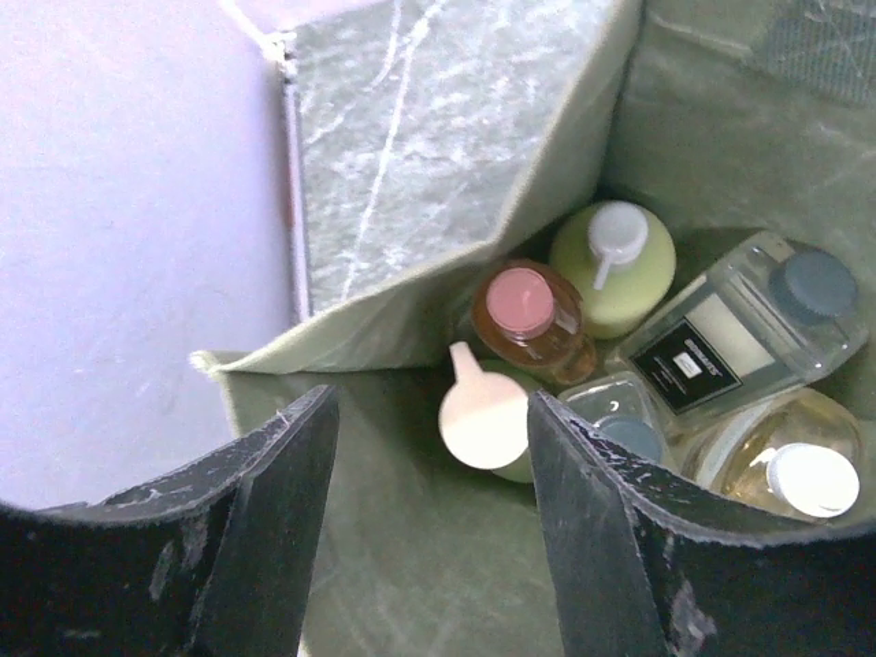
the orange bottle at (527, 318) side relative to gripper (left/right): right
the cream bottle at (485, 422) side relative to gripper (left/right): right
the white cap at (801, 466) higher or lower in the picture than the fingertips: lower
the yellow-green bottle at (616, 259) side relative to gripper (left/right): right
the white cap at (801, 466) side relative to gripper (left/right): right
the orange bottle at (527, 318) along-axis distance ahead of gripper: 8.4 cm
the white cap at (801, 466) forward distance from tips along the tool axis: 2.6 cm
